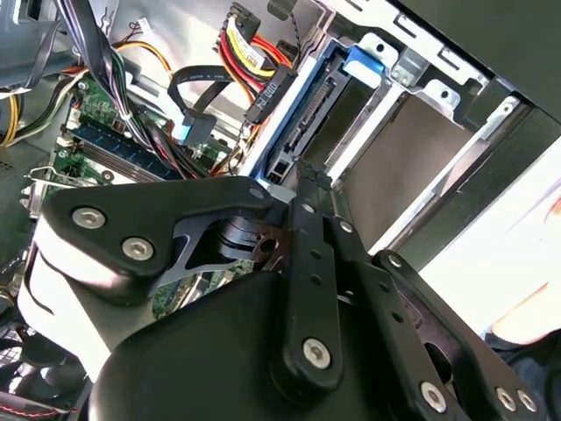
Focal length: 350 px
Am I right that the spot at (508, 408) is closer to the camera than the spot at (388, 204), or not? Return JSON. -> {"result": true}
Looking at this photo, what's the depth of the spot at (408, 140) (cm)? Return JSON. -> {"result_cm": 24.8}
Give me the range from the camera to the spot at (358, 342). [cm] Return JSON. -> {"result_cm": 7.9}
